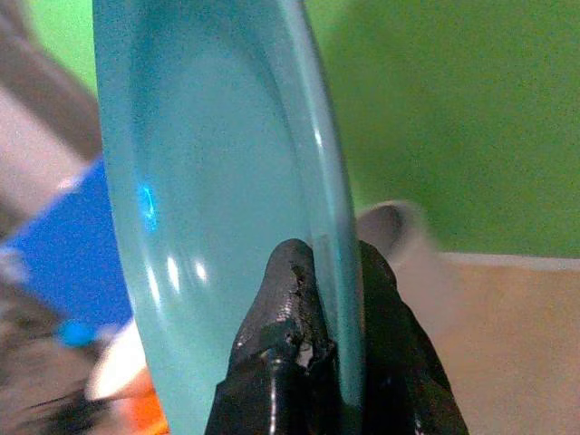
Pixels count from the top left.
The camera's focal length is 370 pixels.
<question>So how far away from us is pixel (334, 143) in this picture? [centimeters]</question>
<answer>Its depth is about 5.7 centimeters.</answer>
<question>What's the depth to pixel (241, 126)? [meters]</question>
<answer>That's 0.120 meters.</answer>
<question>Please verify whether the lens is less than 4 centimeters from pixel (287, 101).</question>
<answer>no</answer>
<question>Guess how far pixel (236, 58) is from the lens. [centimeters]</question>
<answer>I'd say 11.0 centimeters.</answer>
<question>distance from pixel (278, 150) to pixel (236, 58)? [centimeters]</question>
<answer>Just about 3.2 centimeters.</answer>
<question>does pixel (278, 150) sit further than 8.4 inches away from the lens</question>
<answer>no</answer>
